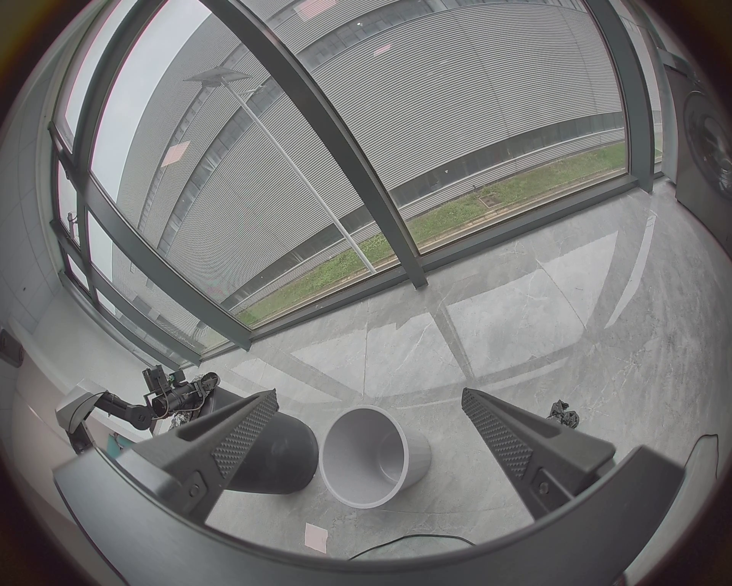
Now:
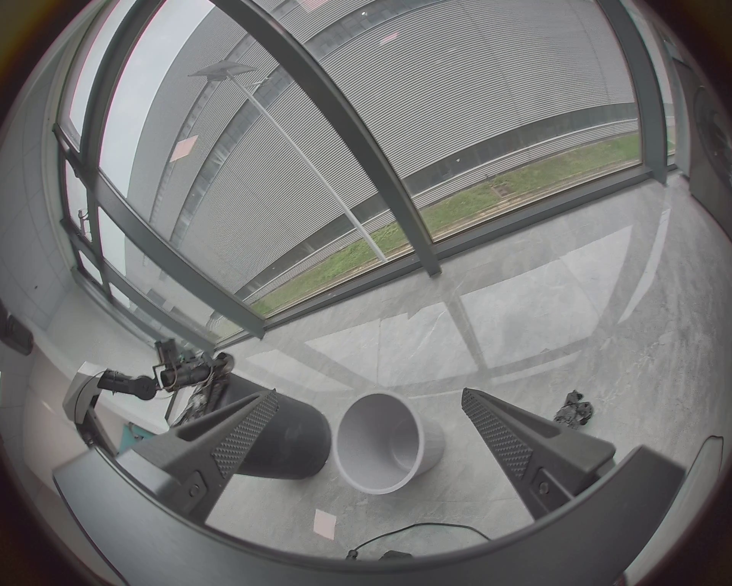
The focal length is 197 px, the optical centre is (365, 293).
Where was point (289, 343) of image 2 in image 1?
[275, 355]
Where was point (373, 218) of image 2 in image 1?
[361, 229]
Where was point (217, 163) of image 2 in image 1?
[208, 169]
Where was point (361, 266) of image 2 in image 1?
[349, 276]
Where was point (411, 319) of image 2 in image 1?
[397, 331]
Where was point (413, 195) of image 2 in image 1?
[400, 206]
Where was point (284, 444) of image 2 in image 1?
[271, 458]
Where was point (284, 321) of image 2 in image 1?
[271, 332]
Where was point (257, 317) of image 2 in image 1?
[243, 327]
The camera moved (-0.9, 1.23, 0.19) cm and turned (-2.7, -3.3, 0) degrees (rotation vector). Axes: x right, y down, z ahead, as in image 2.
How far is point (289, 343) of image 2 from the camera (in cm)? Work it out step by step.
Match in image 1: (275, 355)
Lens distortion: small
With the camera's turn undone = (275, 355) rotated by (2.7, 3.3, 0) degrees = (289, 344)
Shift in y = 344 - 343 = 1 px, too small to triangulate
Estimated depth ≈ 125.1 cm
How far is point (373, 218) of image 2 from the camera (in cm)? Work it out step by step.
Match in image 1: (361, 229)
Lens distortion: small
With the camera's turn undone = (361, 229) rotated by (2.7, 3.3, 0) degrees = (372, 219)
Shift in x = 372 - 373 = -1 px, too small to triangulate
Estimated depth ≈ 86.8 cm
